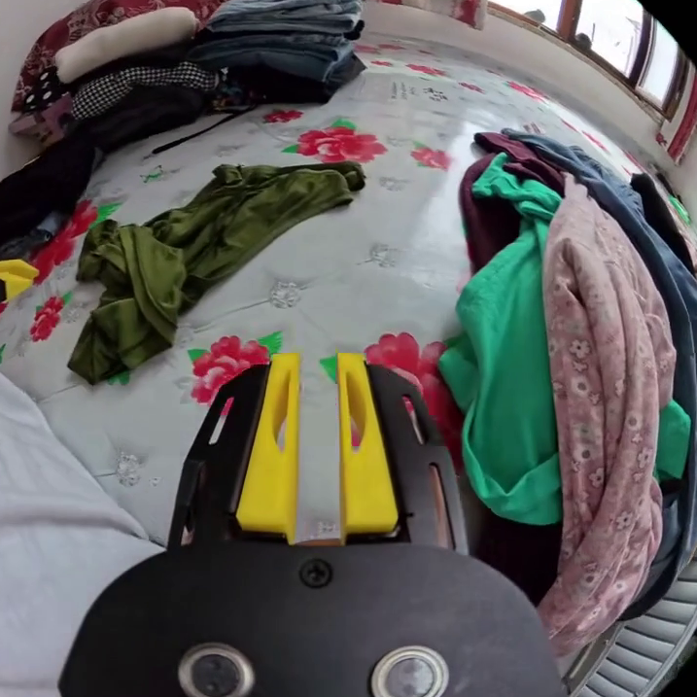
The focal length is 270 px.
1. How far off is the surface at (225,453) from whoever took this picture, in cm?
6.9cm
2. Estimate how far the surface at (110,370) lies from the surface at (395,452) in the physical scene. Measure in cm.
33.6cm
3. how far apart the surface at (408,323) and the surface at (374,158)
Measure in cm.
32.4cm
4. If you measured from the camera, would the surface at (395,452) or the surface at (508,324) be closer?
the surface at (395,452)
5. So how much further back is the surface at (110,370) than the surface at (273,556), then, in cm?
19.7cm
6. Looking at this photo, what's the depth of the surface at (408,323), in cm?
29.1cm
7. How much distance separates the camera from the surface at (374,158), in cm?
41.3cm
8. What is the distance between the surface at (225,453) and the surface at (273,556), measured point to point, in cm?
3.5cm
